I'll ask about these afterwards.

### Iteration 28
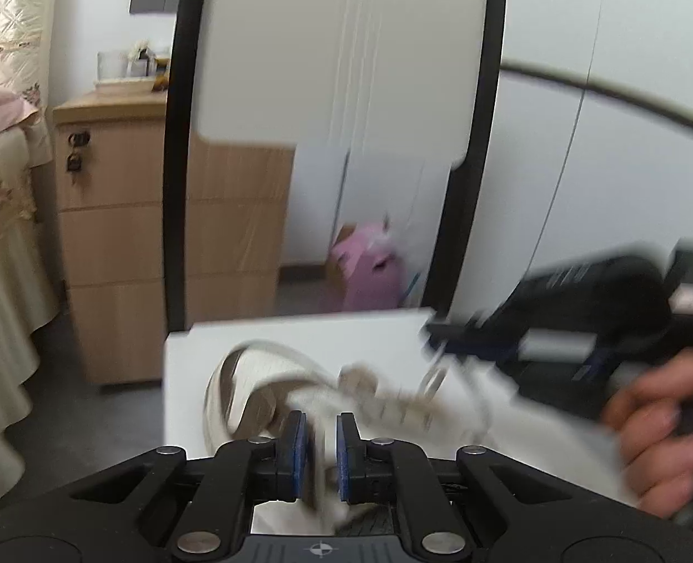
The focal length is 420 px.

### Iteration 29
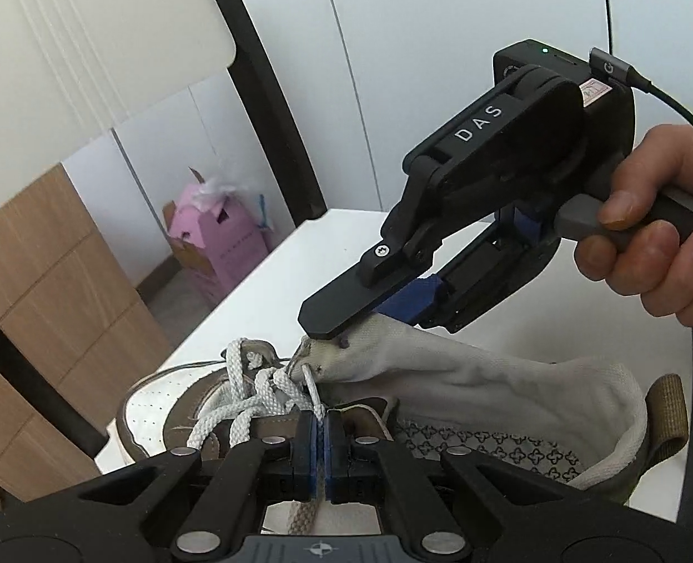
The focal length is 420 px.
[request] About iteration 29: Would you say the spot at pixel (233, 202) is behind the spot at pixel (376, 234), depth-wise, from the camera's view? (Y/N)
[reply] Y
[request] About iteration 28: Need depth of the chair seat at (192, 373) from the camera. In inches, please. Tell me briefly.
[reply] Depth: 13.4 inches.
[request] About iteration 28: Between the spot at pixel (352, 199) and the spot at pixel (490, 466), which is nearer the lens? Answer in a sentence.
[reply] The spot at pixel (490, 466) sits closer.
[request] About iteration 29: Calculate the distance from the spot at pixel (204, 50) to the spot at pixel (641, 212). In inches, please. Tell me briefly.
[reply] Around 13.4 inches, point to point.
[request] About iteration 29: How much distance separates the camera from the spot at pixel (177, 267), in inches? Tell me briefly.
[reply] Looks like 46.5 inches.
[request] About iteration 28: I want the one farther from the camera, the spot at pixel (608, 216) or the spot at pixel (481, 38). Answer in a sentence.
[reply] The spot at pixel (608, 216) is further away.
